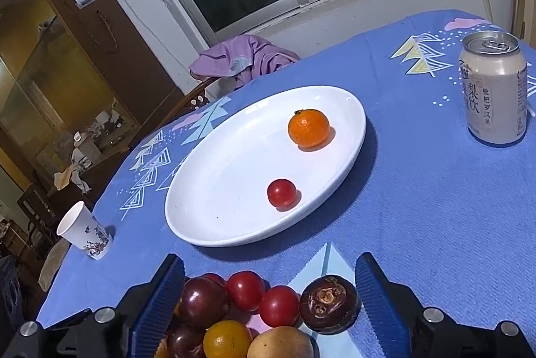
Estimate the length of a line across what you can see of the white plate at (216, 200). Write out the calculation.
Actual size ≈ 24.5 cm
Opposite edges: (169, 226), (363, 109)
Size in pixels = √((363 − 169)² + (226 − 109)²) = 227 px
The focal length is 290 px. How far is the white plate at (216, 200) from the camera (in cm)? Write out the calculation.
Distance from the camera = focal length × actual size ÷ size in pixels = 290 × 24.5 ÷ 227 = 31.3 cm
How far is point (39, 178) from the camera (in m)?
1.655
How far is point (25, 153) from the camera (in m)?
1.546
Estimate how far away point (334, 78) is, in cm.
43.5
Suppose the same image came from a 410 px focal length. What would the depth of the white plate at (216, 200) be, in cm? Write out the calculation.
Distance from the camera = focal length × actual size ÷ size in pixels = 410 × 24.5 ÷ 227 = 44.3 cm
